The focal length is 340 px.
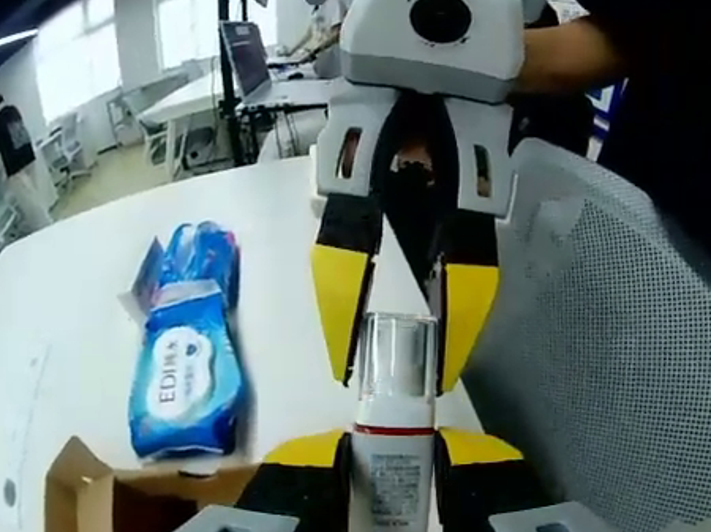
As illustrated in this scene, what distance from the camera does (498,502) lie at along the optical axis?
5.5 cm

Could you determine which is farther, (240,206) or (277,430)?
(240,206)

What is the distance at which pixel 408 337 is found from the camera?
4.49 inches

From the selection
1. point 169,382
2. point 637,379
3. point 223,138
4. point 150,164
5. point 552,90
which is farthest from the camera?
point 223,138

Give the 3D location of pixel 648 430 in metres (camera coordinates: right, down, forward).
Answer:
(0.199, 0.112, 0.141)

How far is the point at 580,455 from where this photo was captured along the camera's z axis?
0.189 m

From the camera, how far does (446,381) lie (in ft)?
0.362

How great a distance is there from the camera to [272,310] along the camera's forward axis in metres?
0.382

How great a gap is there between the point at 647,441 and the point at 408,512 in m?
0.196

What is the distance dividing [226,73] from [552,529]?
1.039 m

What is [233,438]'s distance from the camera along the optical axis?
258 mm

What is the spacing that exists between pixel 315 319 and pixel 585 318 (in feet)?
0.891

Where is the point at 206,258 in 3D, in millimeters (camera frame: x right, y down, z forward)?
(-181, -11, 375)

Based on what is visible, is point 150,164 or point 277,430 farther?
point 150,164

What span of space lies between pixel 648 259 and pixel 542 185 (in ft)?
0.379

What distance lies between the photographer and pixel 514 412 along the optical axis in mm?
266

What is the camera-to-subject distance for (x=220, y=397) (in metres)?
0.268

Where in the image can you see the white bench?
(51,367)
